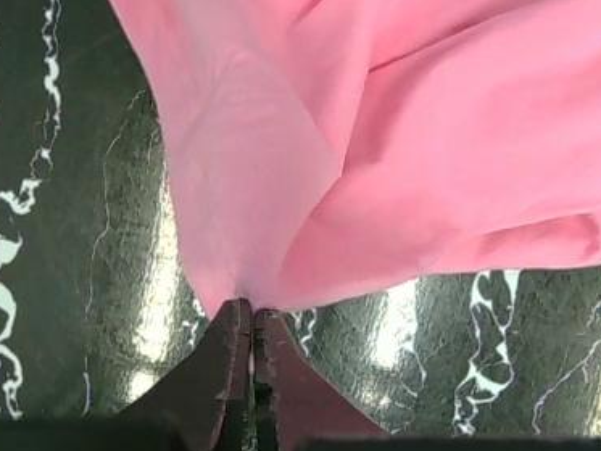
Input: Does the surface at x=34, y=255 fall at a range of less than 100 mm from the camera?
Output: no
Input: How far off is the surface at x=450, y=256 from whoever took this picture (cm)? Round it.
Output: 31 cm
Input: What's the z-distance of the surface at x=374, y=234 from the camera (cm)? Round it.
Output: 28 cm
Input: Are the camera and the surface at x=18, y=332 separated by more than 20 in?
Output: no
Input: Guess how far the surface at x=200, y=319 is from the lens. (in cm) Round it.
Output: 35 cm
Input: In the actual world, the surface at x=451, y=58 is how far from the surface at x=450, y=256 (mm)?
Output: 97 mm
